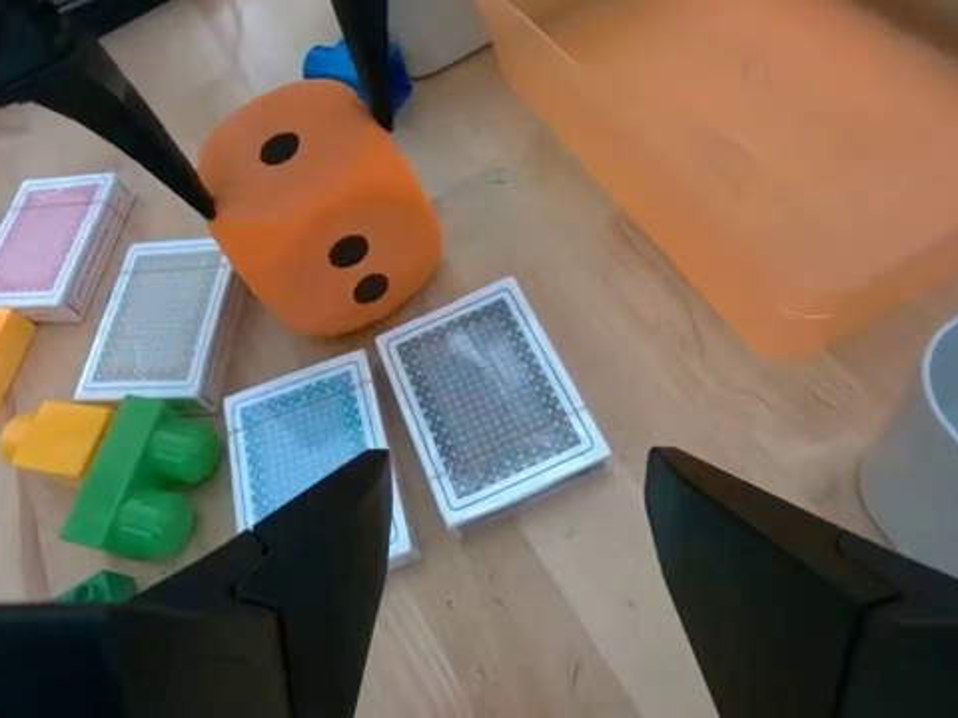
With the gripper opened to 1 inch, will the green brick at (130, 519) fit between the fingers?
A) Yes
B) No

B)

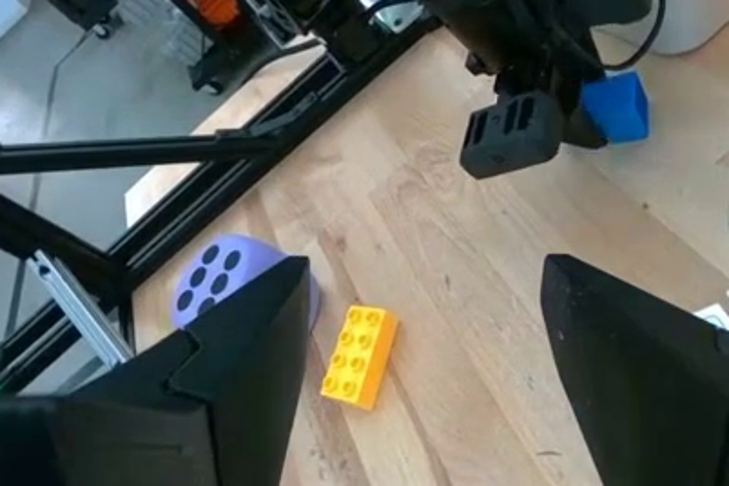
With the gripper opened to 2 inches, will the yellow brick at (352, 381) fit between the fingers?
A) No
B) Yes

B)

